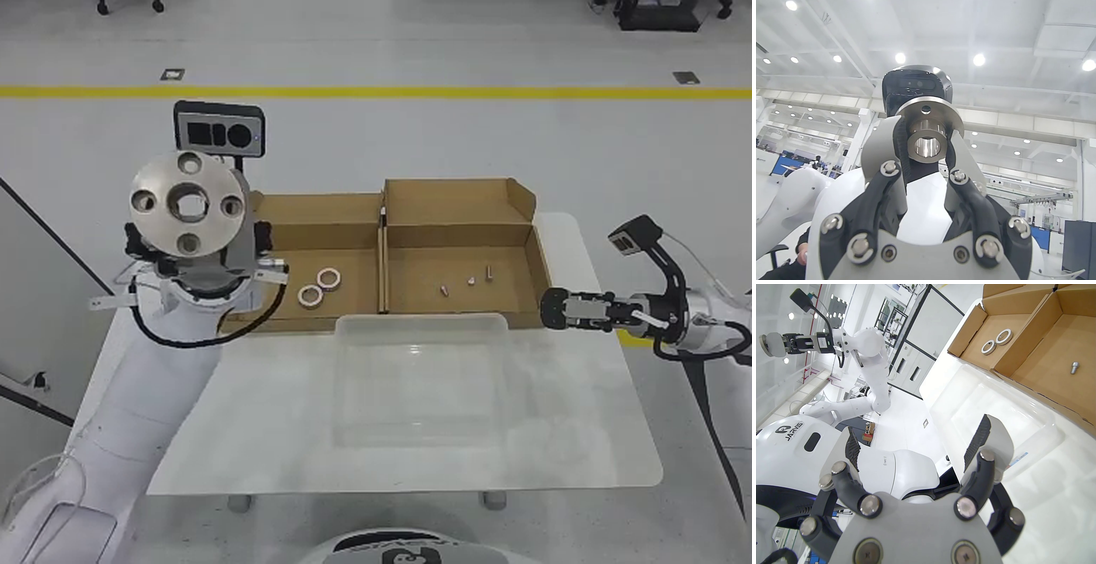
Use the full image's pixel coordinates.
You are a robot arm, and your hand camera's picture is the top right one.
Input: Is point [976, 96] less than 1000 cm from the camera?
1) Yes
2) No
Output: 1
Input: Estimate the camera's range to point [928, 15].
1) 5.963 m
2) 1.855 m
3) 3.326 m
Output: 3
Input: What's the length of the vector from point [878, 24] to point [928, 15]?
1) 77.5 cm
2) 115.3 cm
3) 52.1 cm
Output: 2
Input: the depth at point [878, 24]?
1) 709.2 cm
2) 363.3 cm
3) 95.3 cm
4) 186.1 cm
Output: 2
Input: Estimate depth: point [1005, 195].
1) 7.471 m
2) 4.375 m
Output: 1
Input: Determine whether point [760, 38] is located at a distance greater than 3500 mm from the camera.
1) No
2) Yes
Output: 2
